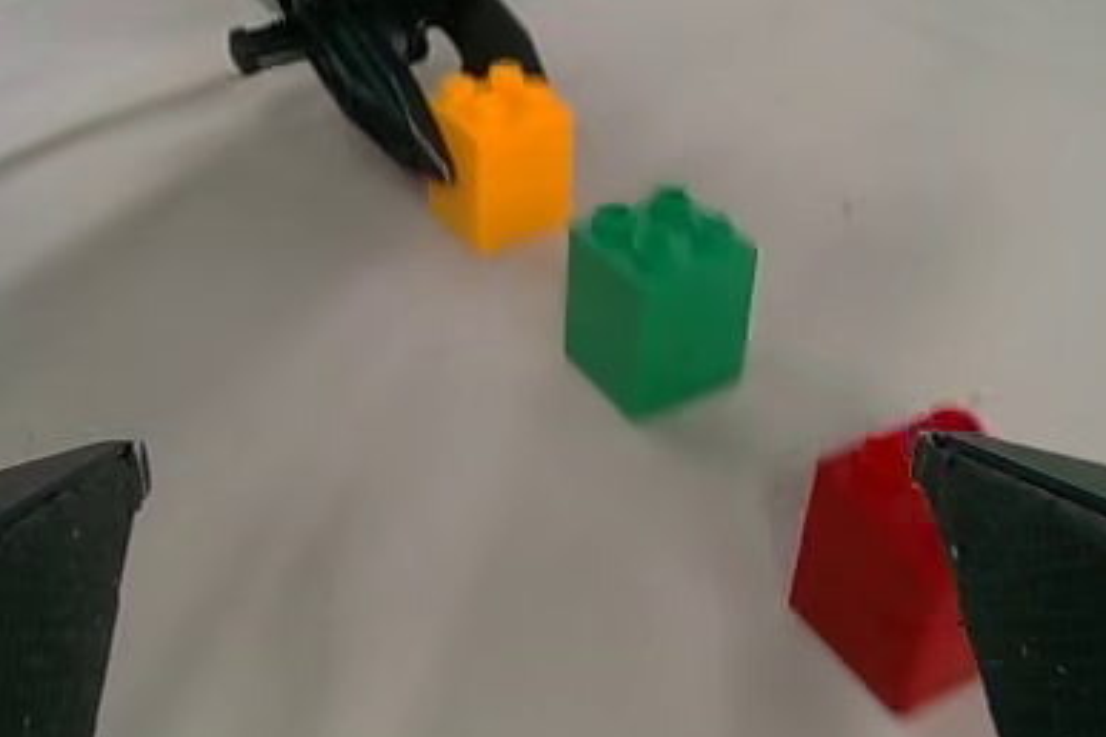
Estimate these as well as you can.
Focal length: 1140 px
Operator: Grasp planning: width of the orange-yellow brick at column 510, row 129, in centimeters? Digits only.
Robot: 3.4
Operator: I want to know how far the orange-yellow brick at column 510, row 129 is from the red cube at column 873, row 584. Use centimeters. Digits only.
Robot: 16.1
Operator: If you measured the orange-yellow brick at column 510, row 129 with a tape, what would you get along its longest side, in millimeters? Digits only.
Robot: 50
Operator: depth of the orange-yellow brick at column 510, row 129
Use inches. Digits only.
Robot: 11.8
